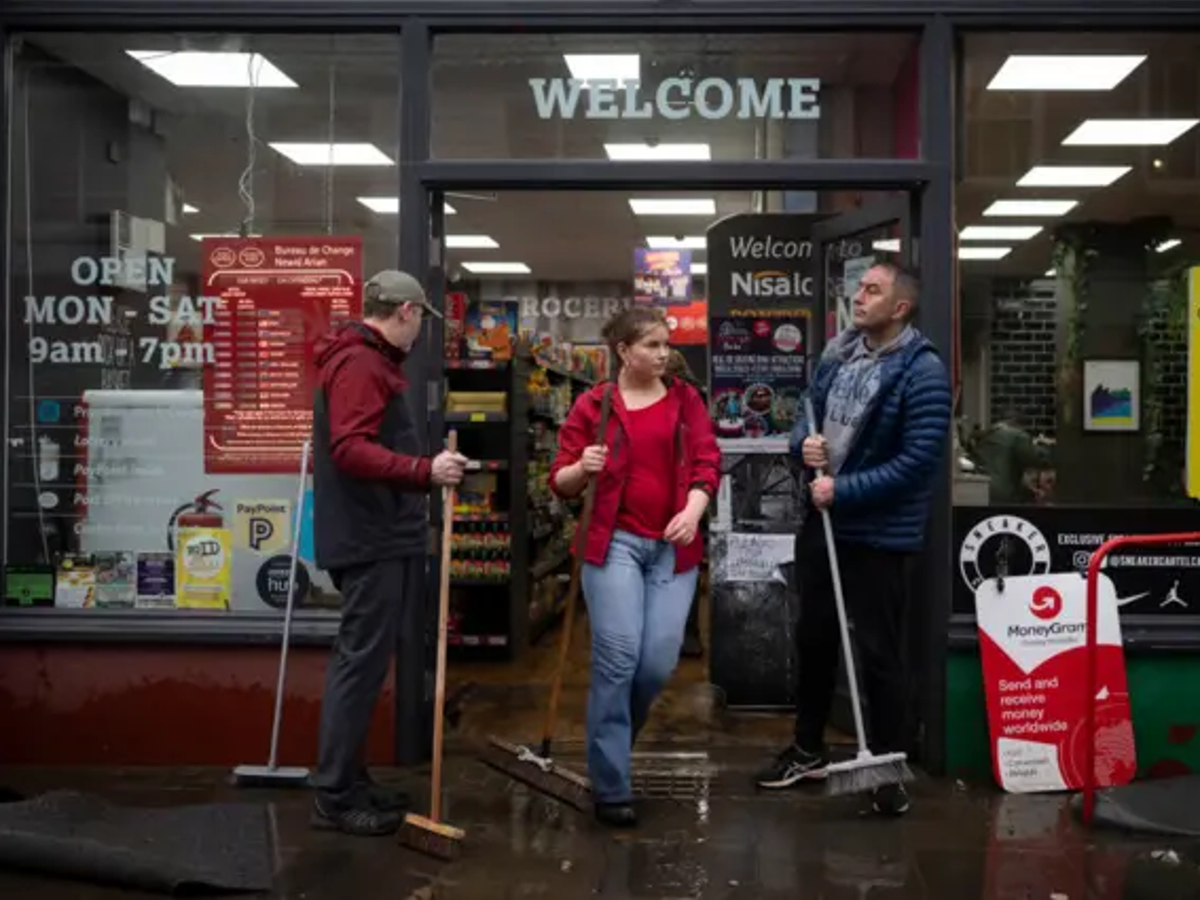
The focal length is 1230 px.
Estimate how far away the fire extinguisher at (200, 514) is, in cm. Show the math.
Edges: (166, 535), (222, 506)
True size ≈ 29.0 cm
Size in pixels = √((222 - 166)² + (535 - 506)²) = 63 px
Depth = focal length × true size / size in pixels = 1230 × 29.0 / 63 = 566.2 cm
